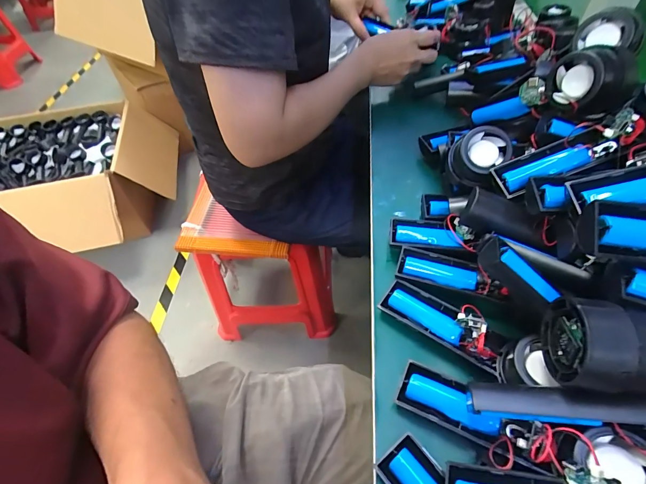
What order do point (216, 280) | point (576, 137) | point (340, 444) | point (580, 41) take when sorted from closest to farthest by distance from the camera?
point (576, 137), point (580, 41), point (340, 444), point (216, 280)

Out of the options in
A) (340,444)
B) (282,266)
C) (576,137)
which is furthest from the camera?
(282,266)

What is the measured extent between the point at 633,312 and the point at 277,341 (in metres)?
0.922

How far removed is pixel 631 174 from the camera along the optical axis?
0.777 feet

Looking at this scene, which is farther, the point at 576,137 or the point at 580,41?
the point at 580,41

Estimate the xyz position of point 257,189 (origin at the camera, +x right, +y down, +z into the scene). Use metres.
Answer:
(-0.118, -0.094, 0.611)

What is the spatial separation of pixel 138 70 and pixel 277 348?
1.117 m

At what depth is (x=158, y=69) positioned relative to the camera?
1.207m

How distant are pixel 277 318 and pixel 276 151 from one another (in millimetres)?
604

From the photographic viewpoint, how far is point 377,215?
40.8 cm

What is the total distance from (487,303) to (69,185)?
3.866ft

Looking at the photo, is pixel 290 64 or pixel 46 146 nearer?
pixel 290 64

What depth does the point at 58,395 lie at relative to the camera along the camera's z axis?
220 mm

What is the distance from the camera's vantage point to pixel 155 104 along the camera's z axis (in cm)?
129.4

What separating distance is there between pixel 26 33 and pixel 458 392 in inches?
112.59

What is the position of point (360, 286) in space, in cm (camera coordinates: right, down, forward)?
(12.5, 15.1, 115.3)

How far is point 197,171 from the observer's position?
136.4cm

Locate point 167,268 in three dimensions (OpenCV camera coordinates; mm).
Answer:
(-604, 105, 1329)

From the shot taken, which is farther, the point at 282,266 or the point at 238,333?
the point at 282,266

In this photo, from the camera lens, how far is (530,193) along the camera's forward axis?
281 mm

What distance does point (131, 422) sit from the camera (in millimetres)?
205

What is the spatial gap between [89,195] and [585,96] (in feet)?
3.929

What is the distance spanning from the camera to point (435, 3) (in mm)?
664
